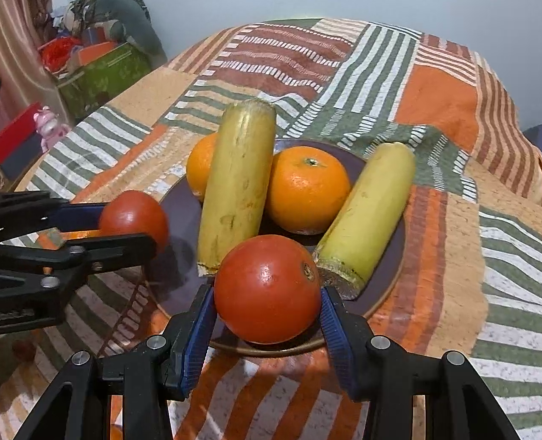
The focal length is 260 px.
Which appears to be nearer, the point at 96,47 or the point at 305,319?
the point at 305,319

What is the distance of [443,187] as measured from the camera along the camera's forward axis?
7.66 inches

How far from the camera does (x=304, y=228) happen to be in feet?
0.552

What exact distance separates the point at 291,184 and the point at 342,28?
423 mm

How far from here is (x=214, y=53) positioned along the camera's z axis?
379 millimetres

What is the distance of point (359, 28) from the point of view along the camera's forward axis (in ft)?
1.249

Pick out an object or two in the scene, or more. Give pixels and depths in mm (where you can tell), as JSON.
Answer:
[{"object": "blanket-covered worktop", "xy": [506, 245]}, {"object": "green box", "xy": [104, 75], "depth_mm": 1019}]

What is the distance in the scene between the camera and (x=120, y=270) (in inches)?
6.90

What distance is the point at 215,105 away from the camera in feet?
1.085

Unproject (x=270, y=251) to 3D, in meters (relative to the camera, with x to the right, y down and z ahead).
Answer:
(0.000, 0.013, 0.109)

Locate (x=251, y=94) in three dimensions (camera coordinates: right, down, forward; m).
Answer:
(-0.027, -0.172, 0.330)

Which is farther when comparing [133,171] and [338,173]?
[133,171]

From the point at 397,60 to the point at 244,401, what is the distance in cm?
47.4

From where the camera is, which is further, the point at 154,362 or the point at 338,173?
the point at 338,173

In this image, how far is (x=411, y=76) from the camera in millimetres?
309

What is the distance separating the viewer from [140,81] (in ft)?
1.190

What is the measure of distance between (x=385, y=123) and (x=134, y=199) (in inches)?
10.84

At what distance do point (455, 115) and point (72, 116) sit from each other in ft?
5.886
